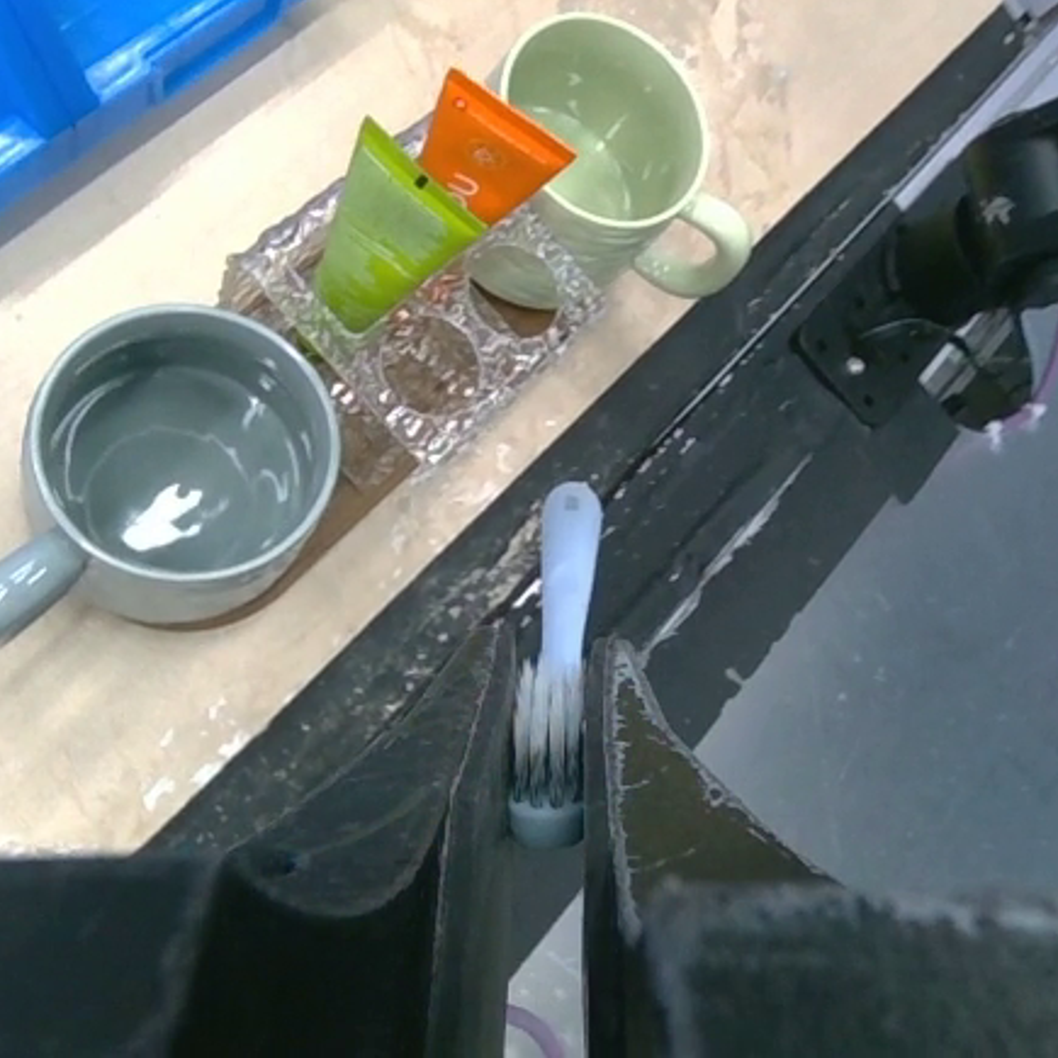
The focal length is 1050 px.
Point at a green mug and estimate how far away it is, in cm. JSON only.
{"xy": [614, 122], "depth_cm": 47.1}
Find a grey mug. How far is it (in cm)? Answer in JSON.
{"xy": [173, 463], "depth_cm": 39.4}
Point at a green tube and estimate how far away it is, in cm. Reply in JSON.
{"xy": [383, 220], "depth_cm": 32.7}
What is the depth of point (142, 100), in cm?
41.7
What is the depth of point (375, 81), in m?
0.500
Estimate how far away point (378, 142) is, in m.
0.303
